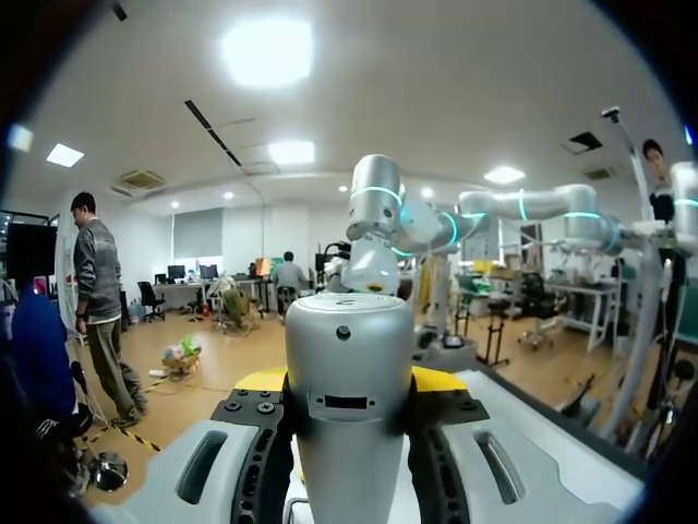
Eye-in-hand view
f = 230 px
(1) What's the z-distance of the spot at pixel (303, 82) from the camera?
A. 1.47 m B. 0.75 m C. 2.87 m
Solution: A.
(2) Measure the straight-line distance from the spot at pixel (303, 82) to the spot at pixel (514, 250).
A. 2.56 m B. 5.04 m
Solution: B.
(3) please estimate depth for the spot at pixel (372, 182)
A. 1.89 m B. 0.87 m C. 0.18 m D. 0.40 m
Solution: D.
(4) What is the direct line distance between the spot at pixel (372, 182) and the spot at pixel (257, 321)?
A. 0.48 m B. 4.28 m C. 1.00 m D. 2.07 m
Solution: B.
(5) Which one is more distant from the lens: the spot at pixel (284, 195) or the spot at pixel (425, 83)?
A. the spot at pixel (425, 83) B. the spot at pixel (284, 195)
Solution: B.
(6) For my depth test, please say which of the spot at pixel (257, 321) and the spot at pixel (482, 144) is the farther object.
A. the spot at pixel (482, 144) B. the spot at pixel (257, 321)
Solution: B.
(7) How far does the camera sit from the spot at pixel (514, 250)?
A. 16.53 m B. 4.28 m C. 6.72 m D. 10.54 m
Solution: B.
